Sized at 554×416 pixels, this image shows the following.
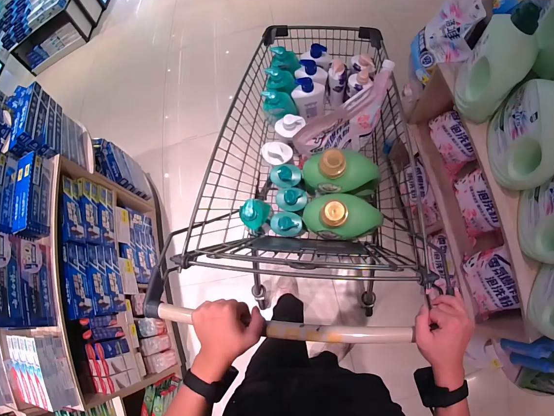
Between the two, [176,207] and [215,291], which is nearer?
[215,291]

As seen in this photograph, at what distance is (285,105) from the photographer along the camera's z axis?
851 millimetres

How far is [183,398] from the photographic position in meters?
0.36

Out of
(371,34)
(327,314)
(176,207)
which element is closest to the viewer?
(371,34)

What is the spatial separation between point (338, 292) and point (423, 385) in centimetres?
99.5

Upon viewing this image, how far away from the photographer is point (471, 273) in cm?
78.6

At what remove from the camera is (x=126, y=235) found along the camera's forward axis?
1162 millimetres

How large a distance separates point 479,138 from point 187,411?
84.1 centimetres

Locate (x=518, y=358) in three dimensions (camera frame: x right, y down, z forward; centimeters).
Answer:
(71.0, 47.7, 60.6)

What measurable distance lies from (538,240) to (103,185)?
1421mm

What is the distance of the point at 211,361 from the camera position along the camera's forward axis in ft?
1.25

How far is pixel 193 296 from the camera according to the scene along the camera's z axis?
146.1cm

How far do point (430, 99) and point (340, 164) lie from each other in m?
0.46

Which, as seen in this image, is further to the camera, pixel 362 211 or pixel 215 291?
pixel 215 291

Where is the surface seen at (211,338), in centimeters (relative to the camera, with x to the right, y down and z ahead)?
(-9.7, 18.4, 39.2)

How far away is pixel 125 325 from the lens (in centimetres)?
99.8

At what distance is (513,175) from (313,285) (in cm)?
103.2

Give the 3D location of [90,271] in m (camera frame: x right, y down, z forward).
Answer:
(-0.649, 0.215, 0.870)

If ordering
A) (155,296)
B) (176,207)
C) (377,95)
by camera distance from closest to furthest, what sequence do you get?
(155,296) → (377,95) → (176,207)

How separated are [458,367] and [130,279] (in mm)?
1162

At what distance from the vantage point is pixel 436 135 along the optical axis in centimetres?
93.5

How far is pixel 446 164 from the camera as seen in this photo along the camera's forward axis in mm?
928

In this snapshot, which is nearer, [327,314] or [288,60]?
[288,60]
